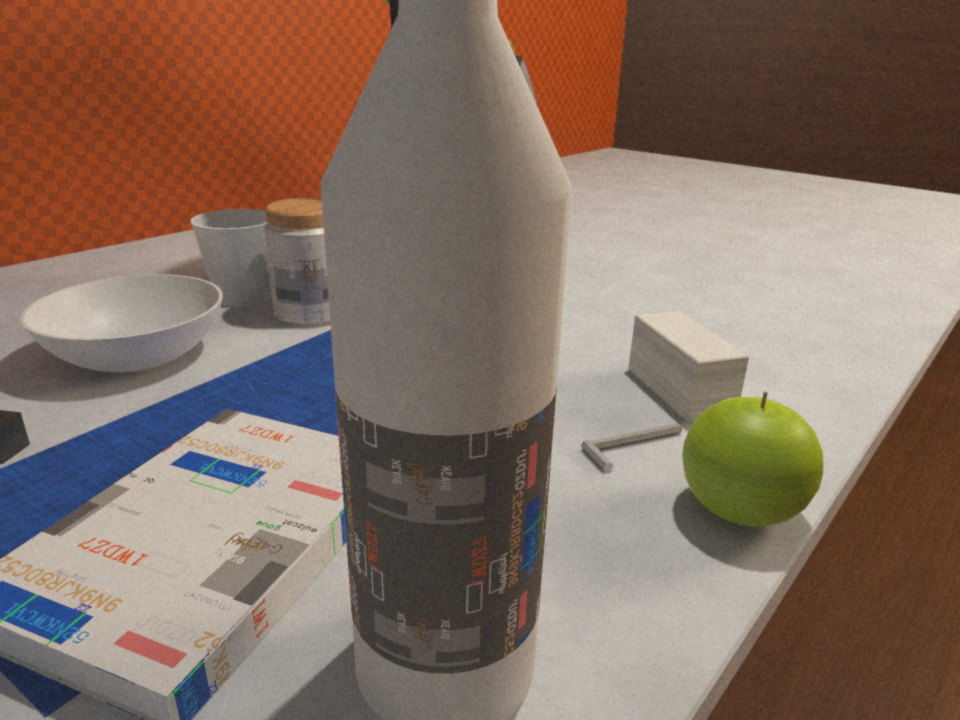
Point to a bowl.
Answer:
(124,317)

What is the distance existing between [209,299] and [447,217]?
0.535 metres

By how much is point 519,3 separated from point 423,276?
1425mm

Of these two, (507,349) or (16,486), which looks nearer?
(507,349)

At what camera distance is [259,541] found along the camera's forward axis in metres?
0.386

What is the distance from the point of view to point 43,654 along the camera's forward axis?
32.8 cm

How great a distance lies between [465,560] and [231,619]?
14.1cm

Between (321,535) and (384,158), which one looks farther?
(321,535)

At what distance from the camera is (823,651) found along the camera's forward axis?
1.285 metres

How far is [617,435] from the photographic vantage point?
0.528 meters

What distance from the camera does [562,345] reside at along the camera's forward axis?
27.36 inches

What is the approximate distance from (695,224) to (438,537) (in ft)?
3.293

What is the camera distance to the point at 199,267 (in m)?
0.888

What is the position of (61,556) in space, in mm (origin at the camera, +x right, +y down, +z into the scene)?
(-221, 104, 371)

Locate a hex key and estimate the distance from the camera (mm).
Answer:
(624, 440), 526 mm

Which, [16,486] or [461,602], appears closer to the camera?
[461,602]

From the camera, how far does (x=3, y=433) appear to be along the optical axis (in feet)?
1.596

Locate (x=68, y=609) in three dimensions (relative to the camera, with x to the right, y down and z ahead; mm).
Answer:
(-198, 120, 338)

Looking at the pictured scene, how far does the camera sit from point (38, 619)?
1.089ft
